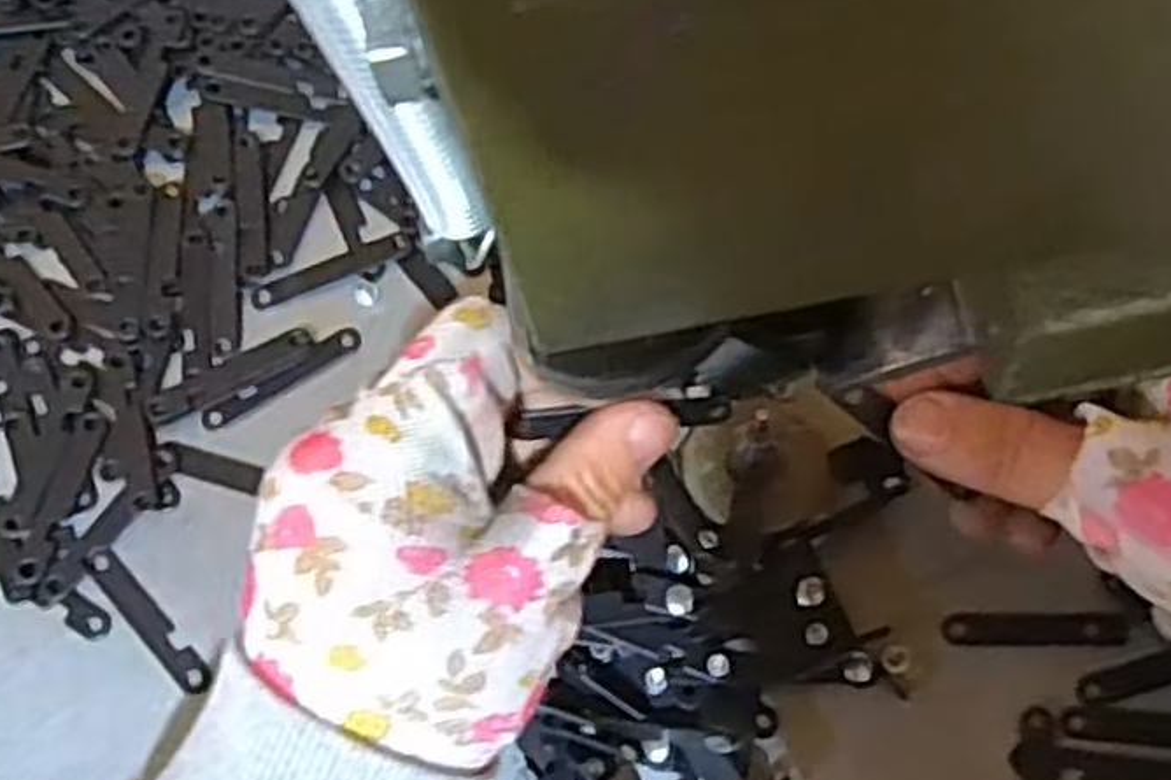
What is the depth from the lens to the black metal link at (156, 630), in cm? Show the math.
Edges: (92, 555), (205, 690)
Actual size across the view: about 5.0 cm
Size in pixels = sqrt((205 - 92)^2 + (690 - 555)^2) = 176 px
Focal length: about 1190 px
Distance = focal length * actual size / size in pixels = 1190 * 5.0 / 176 = 33.8 cm
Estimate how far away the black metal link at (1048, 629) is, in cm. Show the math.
Edges: (940, 629), (1131, 629)
Actual size across the view: about 5.3 cm
Size in pixels = 1131 - 940 = 191 px
Distance = focal length * actual size / size in pixels = 1190 * 5.3 / 191 = 33.0 cm
